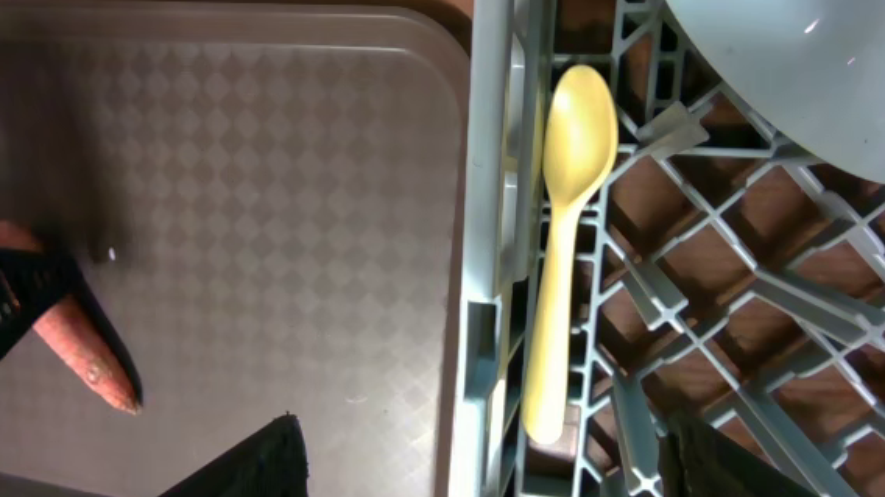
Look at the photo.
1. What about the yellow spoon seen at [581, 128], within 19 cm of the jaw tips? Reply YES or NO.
YES.
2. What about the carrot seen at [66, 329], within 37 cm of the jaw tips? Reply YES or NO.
YES.
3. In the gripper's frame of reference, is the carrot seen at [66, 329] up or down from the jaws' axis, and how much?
Down 7.4 cm.
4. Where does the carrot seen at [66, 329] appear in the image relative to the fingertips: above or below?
Above.
